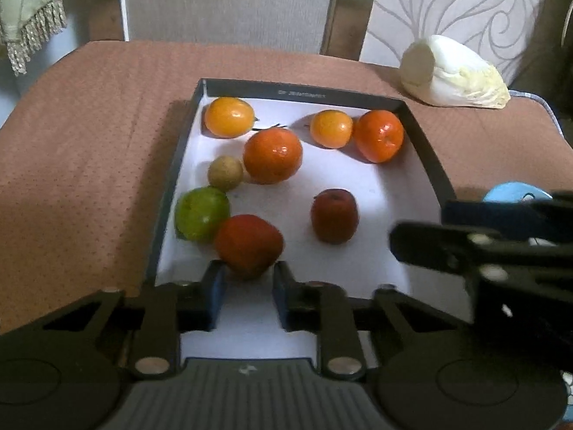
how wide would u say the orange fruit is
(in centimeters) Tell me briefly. Roughly 4.0 cm.
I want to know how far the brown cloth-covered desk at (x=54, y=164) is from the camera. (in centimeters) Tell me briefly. Approximately 22.5 cm.
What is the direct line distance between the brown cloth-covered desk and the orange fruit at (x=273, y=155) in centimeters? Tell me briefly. That's roughly 17.1 cm.
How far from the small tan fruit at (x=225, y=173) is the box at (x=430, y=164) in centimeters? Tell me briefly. About 14.4 cm apart.
